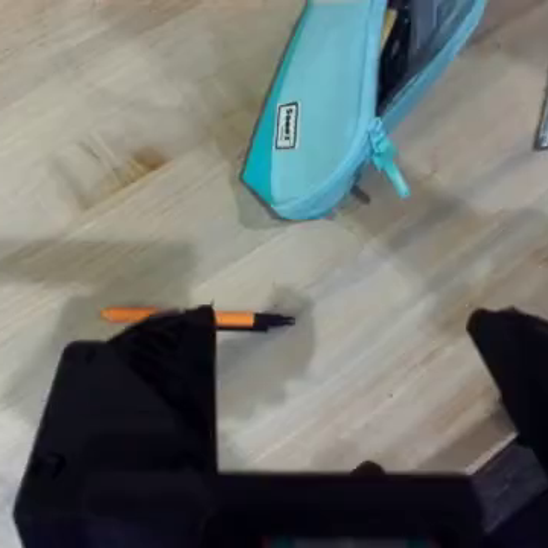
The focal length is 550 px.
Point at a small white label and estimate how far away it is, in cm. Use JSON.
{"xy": [288, 111], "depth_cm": 39.6}
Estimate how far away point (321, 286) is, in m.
0.448
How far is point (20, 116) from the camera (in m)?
0.394
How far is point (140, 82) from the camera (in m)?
0.415
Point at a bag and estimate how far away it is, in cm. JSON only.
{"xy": [349, 89], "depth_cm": 36.0}
